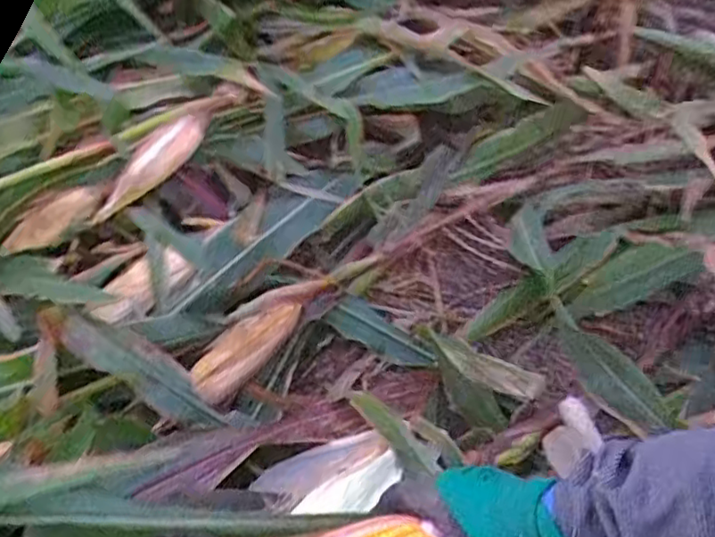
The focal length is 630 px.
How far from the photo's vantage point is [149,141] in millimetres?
871

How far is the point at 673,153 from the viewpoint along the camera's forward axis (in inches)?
36.84

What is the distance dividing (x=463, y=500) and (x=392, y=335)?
398 mm

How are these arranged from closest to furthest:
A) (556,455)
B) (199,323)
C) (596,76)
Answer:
1. (556,455)
2. (199,323)
3. (596,76)

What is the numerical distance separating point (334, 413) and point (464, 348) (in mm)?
179

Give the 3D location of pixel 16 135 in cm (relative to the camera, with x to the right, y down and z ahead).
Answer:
(-45.2, -17.7, 83.7)

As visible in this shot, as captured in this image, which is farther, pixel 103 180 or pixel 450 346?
pixel 103 180

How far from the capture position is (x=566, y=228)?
0.955m

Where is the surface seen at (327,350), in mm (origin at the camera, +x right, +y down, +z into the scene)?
(-39, 107, 829)

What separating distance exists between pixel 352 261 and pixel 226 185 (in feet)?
0.734

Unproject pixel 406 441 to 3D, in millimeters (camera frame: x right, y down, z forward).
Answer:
(48, 173, 628)

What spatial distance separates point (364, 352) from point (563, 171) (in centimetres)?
44.4

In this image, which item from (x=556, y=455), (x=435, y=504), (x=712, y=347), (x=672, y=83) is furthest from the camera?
(x=672, y=83)

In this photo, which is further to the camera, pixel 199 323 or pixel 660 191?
pixel 660 191

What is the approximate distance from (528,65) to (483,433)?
58.6 cm

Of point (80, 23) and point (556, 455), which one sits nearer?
point (556, 455)

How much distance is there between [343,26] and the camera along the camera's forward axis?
967 millimetres

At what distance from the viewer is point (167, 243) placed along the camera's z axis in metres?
0.832

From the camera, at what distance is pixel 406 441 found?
62.9 cm

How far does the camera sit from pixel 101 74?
1055 mm

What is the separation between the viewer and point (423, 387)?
0.793 m

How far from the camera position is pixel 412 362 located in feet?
2.686

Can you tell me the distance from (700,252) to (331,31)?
2.023 feet
